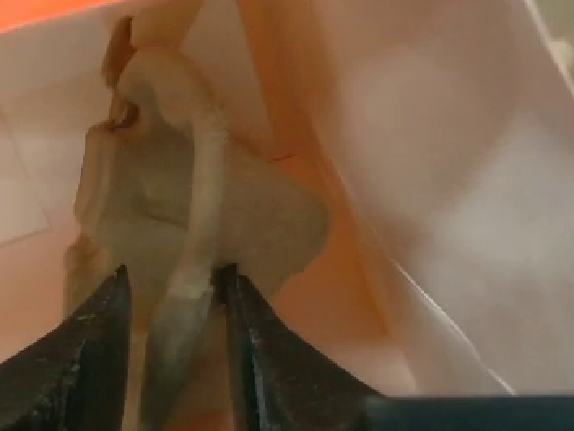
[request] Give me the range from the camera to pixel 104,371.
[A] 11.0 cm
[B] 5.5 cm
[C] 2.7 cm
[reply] A
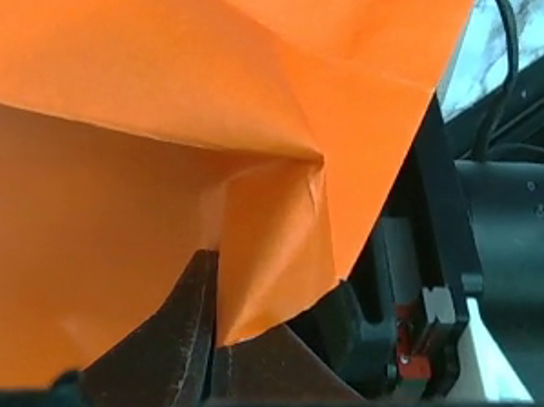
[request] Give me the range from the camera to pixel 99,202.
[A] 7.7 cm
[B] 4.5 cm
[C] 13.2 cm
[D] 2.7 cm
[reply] C
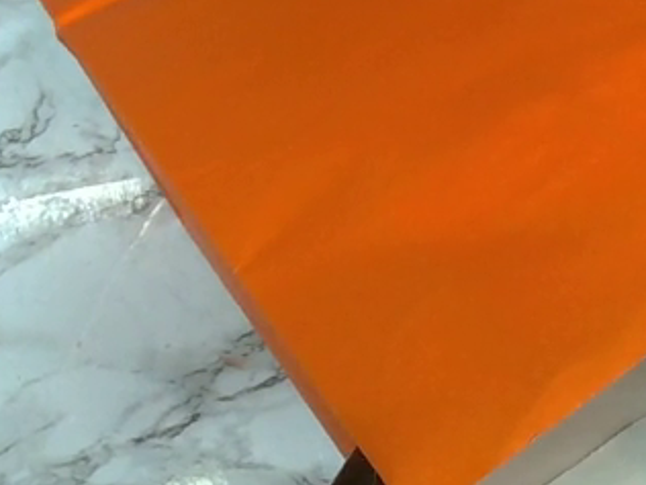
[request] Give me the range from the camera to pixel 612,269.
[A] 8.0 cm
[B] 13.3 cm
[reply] B
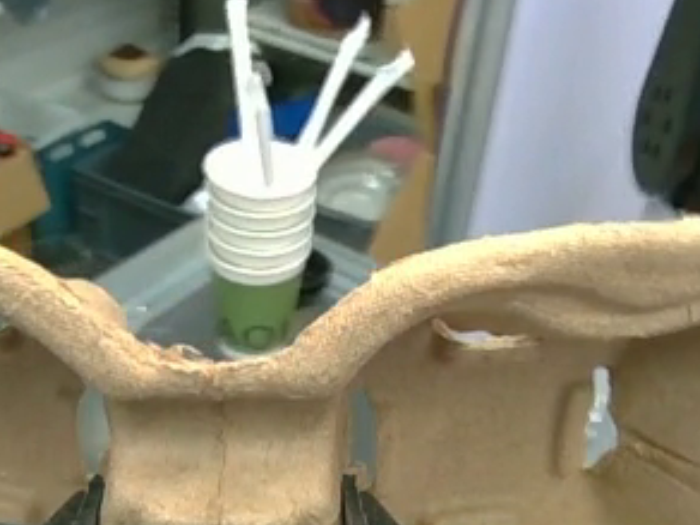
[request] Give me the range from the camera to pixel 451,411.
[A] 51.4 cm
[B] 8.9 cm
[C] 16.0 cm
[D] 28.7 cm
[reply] C
